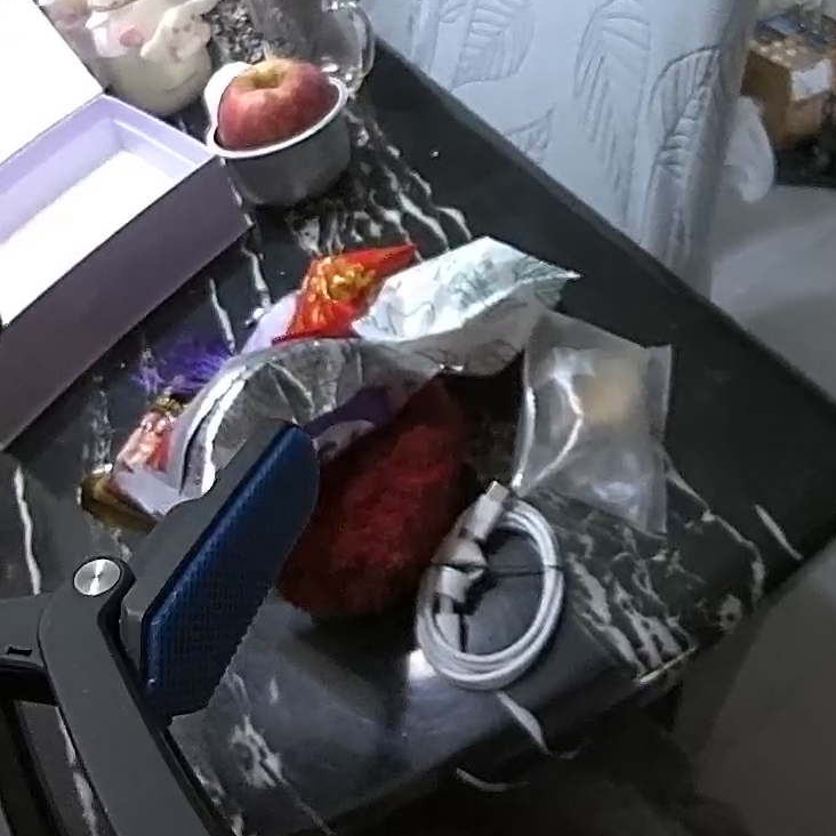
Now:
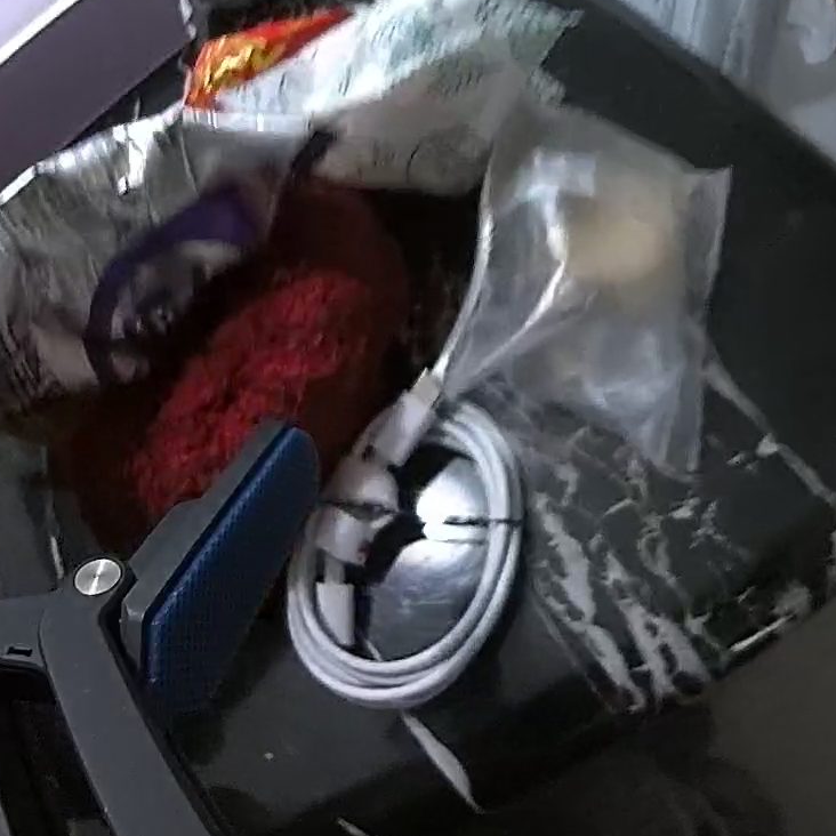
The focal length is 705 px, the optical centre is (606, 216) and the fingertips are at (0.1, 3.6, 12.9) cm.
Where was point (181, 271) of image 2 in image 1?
[343, 433]
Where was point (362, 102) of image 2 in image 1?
[446, 332]
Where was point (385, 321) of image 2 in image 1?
[457, 451]
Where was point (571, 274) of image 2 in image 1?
[586, 423]
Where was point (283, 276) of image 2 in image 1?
[401, 431]
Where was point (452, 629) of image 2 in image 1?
[524, 635]
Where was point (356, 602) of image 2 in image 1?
[460, 625]
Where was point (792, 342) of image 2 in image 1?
[719, 453]
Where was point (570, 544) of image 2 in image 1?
[592, 580]
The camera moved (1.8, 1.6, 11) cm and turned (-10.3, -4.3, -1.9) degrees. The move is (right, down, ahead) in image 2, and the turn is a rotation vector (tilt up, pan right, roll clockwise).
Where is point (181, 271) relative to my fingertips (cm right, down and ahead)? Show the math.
Match in image 1: (343, 433)
Lens distortion: too large to triangulate
Depth ≈ 13.0 cm
Right of the camera ≈ -9.0 cm
Down from the camera ≈ 1.2 cm
Offset = (right, down, depth) − fingertips = (-9.0, 1.2, 13.0) − (0.1, 3.6, 12.9) = (-9.1, -2.4, 0.1) cm
Between the fingers? no
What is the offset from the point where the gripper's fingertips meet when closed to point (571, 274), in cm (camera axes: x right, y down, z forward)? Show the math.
Match in image 1: (586, 423)
Lens distortion: small
Corrected for the turn = (586, 423) rotated by (10.3, 4.3, 1.9) degrees = (634, 291)
Shift in x = 634 − 571 = 63 px
Pixels from centre = 634 − 606 = 28 px
Depth = (focal length × move right − pixels from centre × move ahead) / shift = (705 × 1.8 − 28 × 11) / 63 = (1269 − 308) / 63 = 961 / 63 = 15.3 cm
Right of the camera = (x − centre x) × depth / focal length = (571 − 606) × 15.3 / 705 = -0.8 cm
Down from the camera = (y − centre y) × depth / focal length = (274 − 216) × 15.3 / 705 = 1.3 cm
Offset = (right, down, depth) − fingertips = (-0.8, 1.3, 15.3) − (0.1, 3.6, 12.9) = (-0.9, -2.3, 2.4) cm
Between the fingers? no
